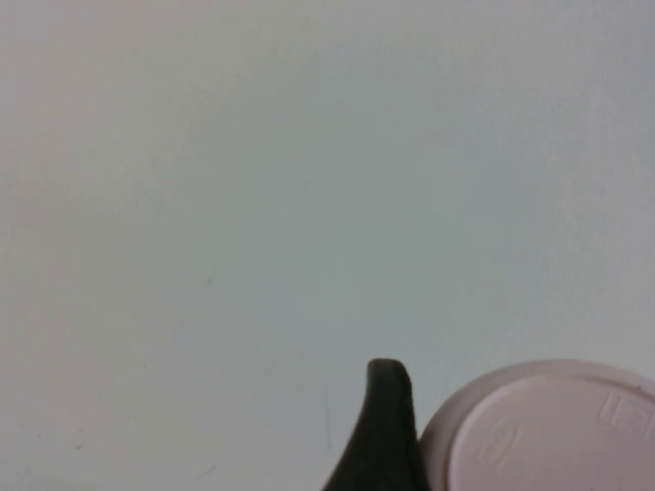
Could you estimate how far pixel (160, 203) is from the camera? The depth is 23.5 in.
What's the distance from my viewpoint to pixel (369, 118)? 22.5 in, roughly.
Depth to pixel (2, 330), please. It's roughly 24.1 in from the lens.
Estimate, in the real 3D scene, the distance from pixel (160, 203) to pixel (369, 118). Roughly 8.4 in.
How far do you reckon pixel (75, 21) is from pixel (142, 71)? It's about 2.9 in.
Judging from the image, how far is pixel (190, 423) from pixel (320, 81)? Close to 14.5 in.
